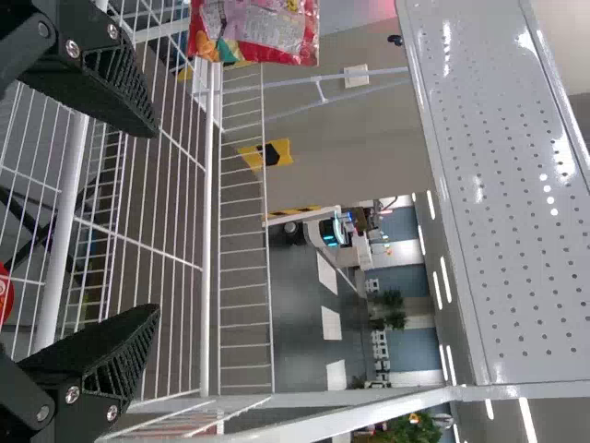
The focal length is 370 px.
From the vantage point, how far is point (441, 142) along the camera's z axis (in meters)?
0.51

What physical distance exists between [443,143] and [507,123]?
0.293 ft

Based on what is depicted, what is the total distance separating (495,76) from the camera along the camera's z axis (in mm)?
526

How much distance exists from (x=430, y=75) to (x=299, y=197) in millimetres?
1726

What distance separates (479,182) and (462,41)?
0.24 metres

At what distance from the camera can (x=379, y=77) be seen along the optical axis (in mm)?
1779

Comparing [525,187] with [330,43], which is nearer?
[525,187]

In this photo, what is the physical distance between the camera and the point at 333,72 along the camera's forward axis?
1846 millimetres

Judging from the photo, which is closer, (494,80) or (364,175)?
(494,80)

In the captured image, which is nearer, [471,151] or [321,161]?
[471,151]

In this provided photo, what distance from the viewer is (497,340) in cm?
42.1

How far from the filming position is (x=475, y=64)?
540 mm

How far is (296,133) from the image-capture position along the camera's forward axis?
70.59 inches

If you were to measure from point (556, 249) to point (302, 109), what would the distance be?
4.560 feet

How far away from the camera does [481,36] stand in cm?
55.2

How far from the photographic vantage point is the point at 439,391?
393mm

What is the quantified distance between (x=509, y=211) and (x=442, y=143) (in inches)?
5.03

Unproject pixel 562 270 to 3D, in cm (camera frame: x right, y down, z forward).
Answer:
(31.4, 6.2, 42.8)

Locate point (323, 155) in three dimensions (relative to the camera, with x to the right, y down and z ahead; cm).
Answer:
(11.8, -31.5, 179.3)

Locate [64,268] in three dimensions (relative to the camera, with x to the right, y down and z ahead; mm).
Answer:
(-197, 41, 301)

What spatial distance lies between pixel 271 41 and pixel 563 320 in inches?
22.19
